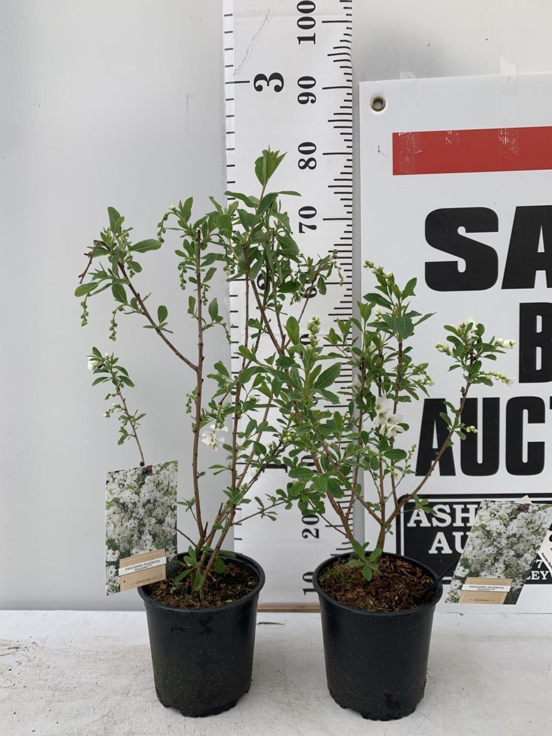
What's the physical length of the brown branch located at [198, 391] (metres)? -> 0.461 metres or so.
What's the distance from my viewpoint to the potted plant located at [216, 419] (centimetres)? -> Somewhere near 114.7 centimetres.
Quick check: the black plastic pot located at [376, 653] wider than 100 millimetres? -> yes
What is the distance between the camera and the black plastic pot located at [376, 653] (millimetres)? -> Approximately 1132 millimetres.
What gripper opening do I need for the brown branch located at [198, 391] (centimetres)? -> Probably around 0.6 centimetres.
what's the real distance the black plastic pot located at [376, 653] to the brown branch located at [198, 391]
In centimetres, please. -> Looks like 43.7 centimetres.
